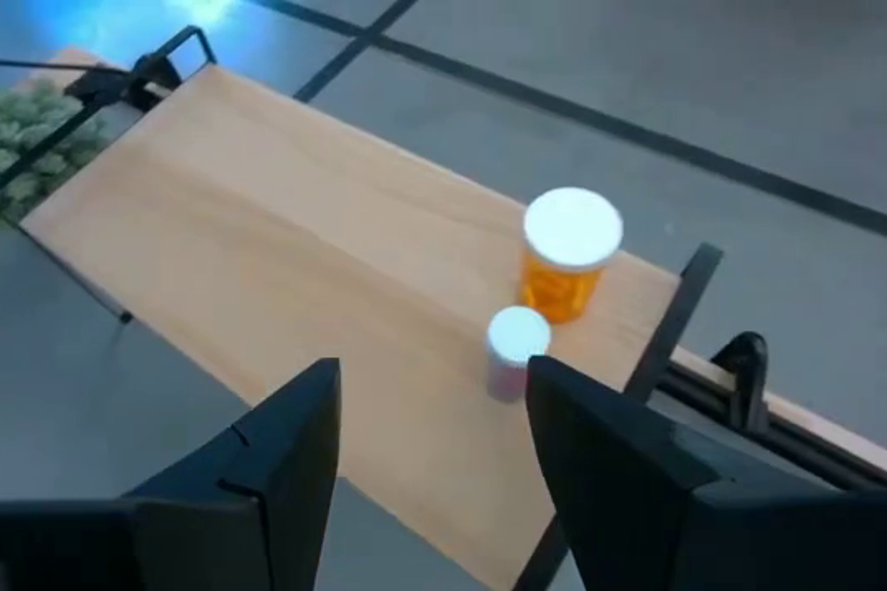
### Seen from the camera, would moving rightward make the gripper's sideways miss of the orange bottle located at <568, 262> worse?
No

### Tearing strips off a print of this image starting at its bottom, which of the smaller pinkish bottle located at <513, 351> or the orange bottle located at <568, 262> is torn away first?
The smaller pinkish bottle

